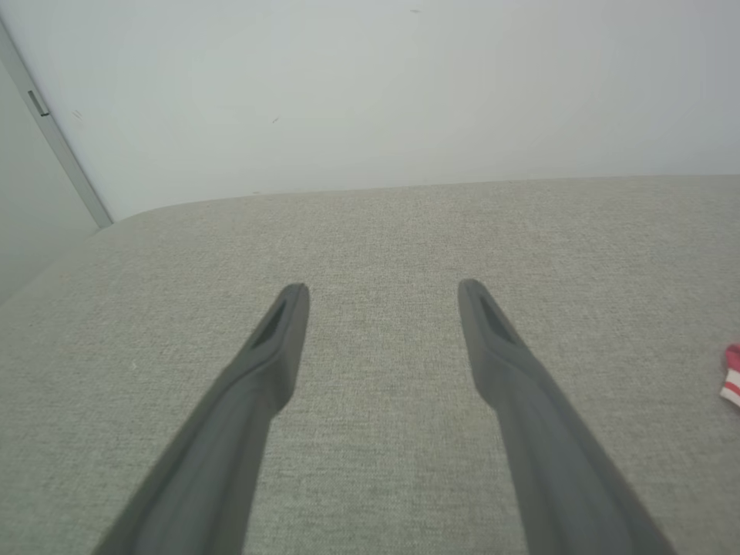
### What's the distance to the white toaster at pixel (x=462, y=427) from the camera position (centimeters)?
Not in view

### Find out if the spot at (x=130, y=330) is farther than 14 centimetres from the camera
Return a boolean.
True

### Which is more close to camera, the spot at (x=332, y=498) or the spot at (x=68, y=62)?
spot at (x=332, y=498)

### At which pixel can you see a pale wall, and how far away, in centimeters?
(x=412, y=92), 51.4 centimetres

